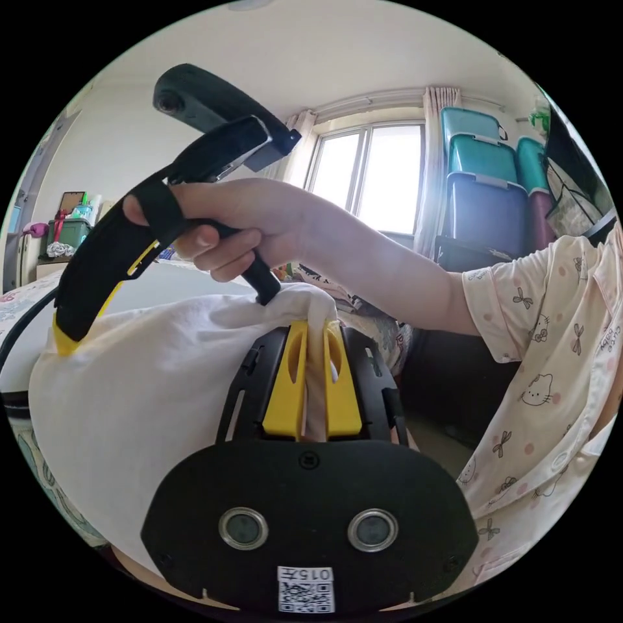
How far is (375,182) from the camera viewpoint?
182.1 cm

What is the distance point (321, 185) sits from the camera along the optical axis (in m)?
2.258

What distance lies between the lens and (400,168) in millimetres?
1594

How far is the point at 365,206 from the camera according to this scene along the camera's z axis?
193.3cm

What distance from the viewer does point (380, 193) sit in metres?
1.803

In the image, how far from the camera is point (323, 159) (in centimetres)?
219.3

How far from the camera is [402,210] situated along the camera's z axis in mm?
1676
